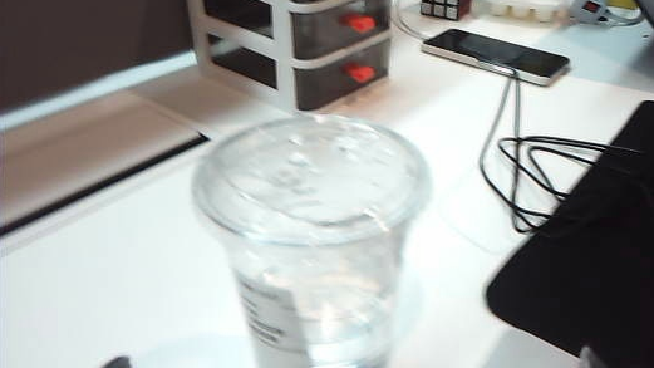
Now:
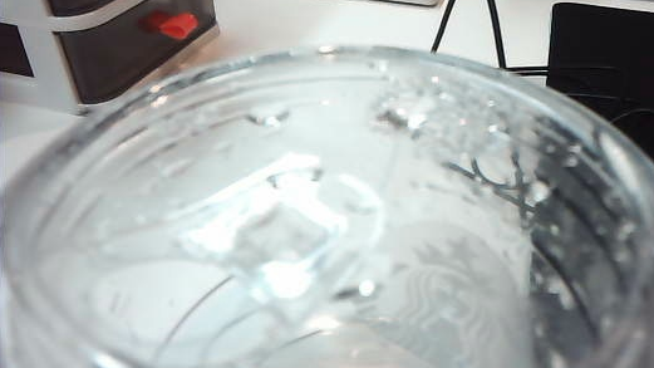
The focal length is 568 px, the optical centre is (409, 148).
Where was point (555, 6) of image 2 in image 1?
[643, 103]
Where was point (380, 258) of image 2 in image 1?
[429, 229]
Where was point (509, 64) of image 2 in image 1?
[578, 138]
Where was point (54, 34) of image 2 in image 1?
[293, 68]
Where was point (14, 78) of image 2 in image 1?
[267, 88]
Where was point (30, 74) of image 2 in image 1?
[276, 88]
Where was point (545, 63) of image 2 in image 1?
[607, 142]
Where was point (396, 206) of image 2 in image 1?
[452, 206]
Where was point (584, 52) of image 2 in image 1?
[642, 140]
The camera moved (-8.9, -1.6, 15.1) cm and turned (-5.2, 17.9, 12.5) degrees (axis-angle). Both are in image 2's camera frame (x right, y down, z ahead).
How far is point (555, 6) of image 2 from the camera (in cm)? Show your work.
Match in image 1: (643, 103)
Lens distortion: small
Corrected for the turn = (643, 103) rotated by (5.2, -17.9, -12.5) degrees = (437, 27)
Parallax in x = 437 - 555 = -118 px
Pixels from centre = 437 - 409 = 28 px
Depth = (focal length × move right - pixels from centre × move ahead) / parallax = (568 × (-8.9) - 28 × 15.1) / (-118) = (-5055.2 - 422.8) / (-118) = -5478 / (-118) = 46.4 cm
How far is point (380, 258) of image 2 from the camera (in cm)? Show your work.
Match in image 1: (429, 229)
Lens distortion: small
Corrected for the turn = (429, 229) rotated by (5.2, -17.9, -12.5) degrees = (262, 192)
Parallax in x = 262 - 380 = -118 px
Pixels from centre = 262 - 409 = -147 px
Depth = (focal length × move right - pixels from centre × move ahead) / parallax = (568 × (-8.9) - (-147) × 15.1) / (-118) = (-5055.2 - (-2219.7)) / (-118) = -2835.5 / (-118) = 24.0 cm
